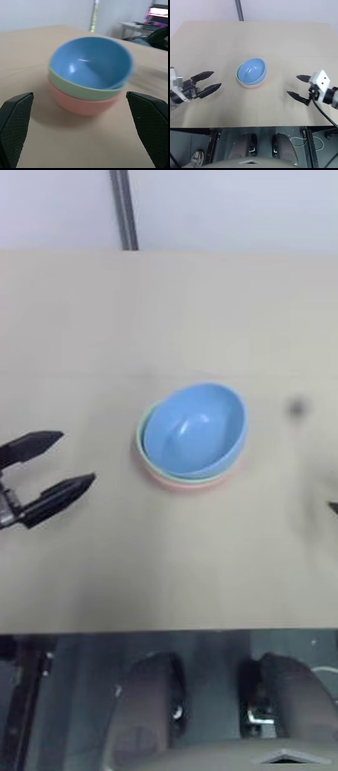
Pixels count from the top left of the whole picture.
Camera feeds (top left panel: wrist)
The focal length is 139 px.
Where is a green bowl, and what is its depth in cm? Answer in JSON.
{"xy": [74, 88], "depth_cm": 18.9}
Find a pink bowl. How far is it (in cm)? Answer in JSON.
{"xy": [77, 105], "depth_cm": 20.5}
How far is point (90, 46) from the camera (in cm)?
27.5
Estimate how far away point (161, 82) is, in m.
0.38
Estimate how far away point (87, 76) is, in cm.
27.1
